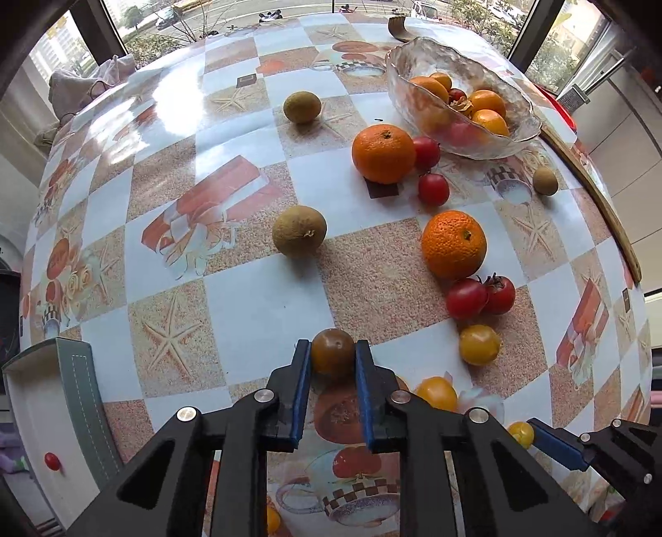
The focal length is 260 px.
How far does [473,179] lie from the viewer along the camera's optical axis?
0.15 m

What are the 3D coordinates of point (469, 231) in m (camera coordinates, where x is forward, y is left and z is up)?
(0.111, -0.066, 0.025)

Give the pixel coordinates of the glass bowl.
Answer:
[525, 136]

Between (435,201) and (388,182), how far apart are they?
0.03 m

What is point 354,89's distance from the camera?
0.17 m

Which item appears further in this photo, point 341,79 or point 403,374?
point 341,79

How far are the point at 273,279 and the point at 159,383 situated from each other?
0.321 feet

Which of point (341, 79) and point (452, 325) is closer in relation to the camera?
point (452, 325)

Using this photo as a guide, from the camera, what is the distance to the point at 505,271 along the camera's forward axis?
0.14 m

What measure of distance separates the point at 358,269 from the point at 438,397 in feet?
0.26

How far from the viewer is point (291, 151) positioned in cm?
15.6

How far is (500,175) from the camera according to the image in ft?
0.52

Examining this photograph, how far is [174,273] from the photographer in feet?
0.44

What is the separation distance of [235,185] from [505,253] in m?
0.18

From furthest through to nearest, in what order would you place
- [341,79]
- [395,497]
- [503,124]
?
[341,79], [503,124], [395,497]

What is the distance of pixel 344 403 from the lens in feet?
0.40

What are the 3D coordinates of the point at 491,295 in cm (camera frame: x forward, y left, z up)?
(12.0, -8.6, -0.7)

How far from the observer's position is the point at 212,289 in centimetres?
13.4
